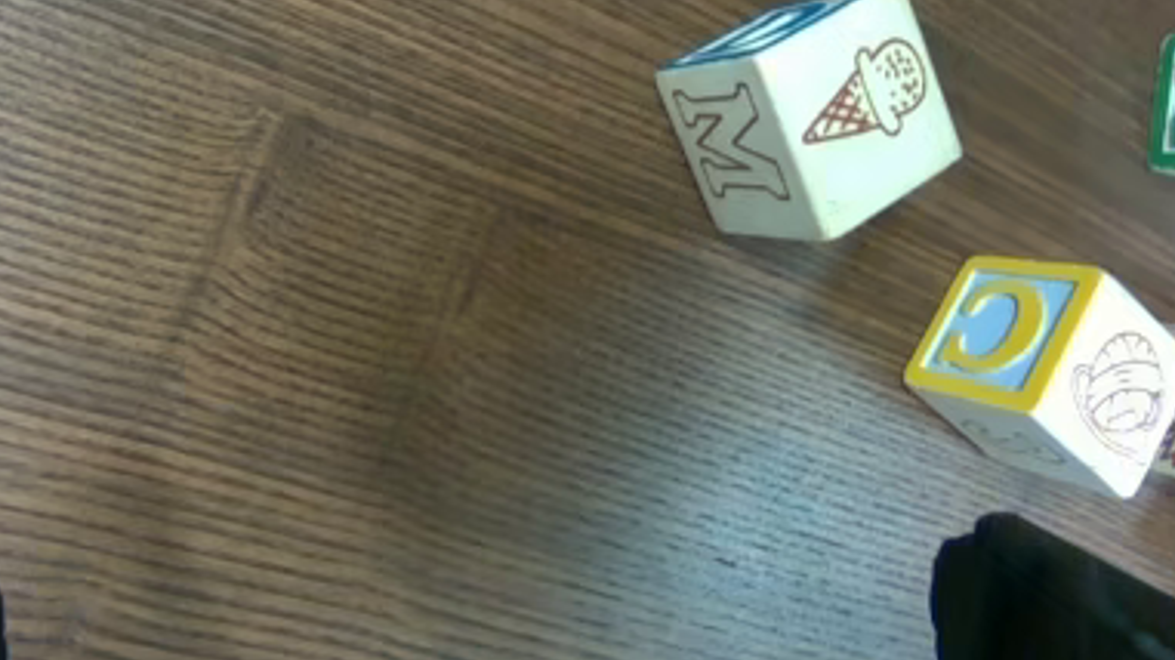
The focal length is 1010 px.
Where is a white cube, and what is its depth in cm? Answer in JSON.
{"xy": [806, 103], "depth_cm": 14.4}
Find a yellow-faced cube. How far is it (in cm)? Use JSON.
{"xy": [1053, 368], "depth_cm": 16.5}
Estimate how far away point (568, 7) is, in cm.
16.3
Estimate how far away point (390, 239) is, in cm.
15.3
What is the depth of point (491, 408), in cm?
16.0
